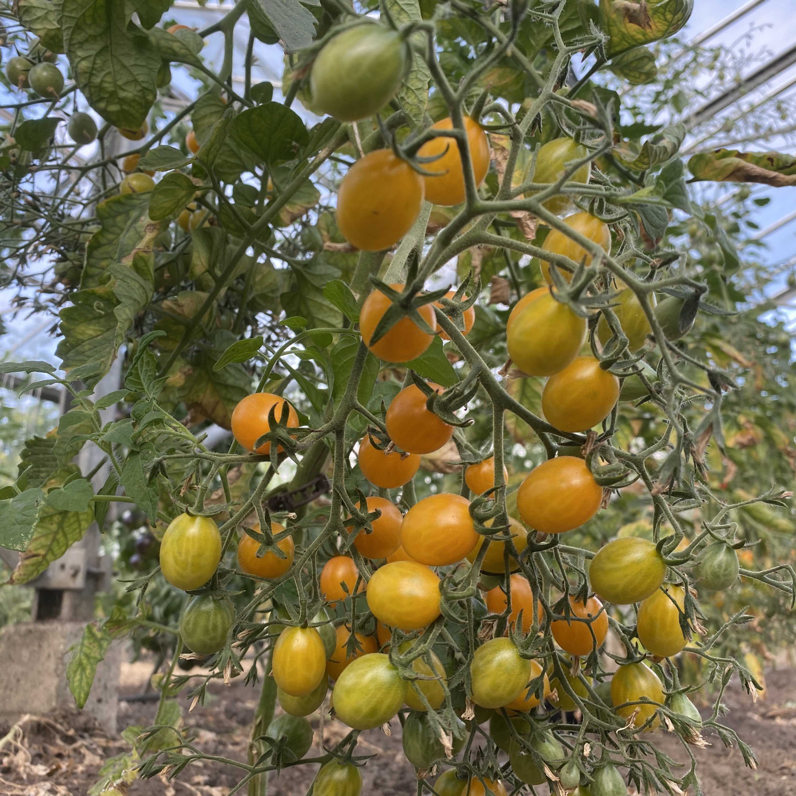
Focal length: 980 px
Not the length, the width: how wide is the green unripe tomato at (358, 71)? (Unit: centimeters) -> about 2.9 cm
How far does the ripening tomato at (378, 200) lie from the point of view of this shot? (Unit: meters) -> about 0.281 m
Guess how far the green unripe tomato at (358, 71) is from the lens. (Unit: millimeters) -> about 255 mm
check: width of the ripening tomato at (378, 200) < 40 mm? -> yes
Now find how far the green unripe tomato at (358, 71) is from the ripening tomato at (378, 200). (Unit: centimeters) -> about 3.9 cm
